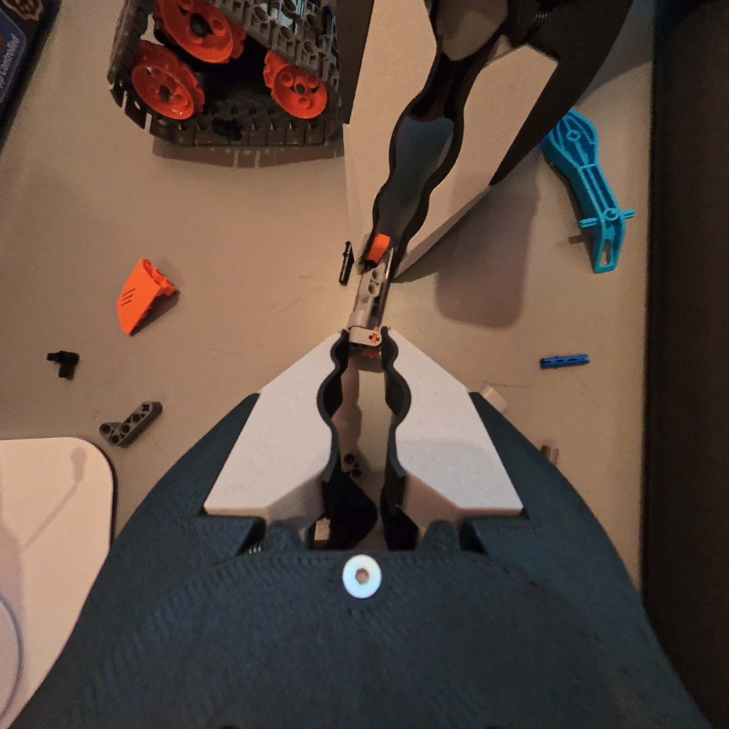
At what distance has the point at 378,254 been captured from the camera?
0.164 meters

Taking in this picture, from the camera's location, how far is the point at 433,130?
7.50 inches

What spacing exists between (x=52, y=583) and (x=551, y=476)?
0.248m

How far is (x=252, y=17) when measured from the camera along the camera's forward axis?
136mm

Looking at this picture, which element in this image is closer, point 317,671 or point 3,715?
point 317,671

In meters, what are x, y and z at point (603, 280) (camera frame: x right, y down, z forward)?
(0.134, -0.047, 0.172)

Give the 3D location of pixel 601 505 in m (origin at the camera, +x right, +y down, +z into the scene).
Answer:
(0.121, 0.072, 0.156)

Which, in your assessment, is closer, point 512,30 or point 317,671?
point 317,671

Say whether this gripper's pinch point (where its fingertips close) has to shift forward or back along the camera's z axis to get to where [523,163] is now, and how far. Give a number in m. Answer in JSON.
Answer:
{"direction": "forward", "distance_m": 0.032}

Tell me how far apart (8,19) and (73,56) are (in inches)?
1.21

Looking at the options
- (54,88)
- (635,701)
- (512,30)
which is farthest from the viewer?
(54,88)

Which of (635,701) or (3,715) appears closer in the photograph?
(635,701)

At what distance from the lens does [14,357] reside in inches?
7.33

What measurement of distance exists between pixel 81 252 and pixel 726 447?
0.363 metres

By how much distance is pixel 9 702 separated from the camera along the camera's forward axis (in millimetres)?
157

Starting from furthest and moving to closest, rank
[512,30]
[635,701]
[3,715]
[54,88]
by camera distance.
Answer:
[54,88] → [3,715] → [512,30] → [635,701]

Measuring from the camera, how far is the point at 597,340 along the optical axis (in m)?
0.167

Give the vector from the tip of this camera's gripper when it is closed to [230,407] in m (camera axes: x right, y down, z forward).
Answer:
(-0.077, 0.040, 0.023)

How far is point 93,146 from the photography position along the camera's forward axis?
20.3 centimetres

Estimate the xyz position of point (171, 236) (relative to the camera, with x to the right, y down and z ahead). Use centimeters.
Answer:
(-12.1, -8.0, 19.1)

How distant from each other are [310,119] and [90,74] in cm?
16.3

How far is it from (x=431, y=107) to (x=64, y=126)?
9.68 inches

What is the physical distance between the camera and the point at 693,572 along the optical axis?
0.135 metres

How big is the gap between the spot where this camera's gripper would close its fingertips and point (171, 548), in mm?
113

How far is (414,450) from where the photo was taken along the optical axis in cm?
7.6

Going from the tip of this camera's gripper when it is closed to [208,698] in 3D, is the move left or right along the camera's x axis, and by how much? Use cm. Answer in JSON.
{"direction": "left", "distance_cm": 1.9}

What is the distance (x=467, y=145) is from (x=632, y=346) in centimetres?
13.7
